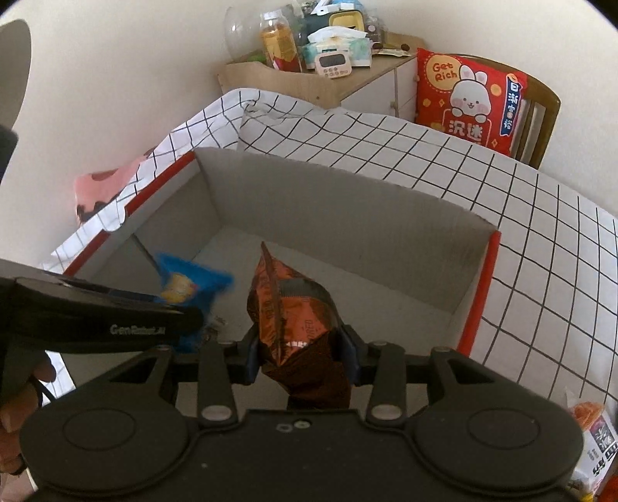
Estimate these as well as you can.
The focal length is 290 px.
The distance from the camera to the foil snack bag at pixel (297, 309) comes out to 11.8 centimetres.
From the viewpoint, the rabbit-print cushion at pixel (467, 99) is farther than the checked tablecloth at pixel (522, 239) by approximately 38.3 centimetres.
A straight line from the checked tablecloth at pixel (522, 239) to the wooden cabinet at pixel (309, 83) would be 44.5 centimetres long.
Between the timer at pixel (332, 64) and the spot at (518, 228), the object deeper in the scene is the timer at pixel (332, 64).
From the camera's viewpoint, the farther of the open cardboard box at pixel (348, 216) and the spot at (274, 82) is the spot at (274, 82).
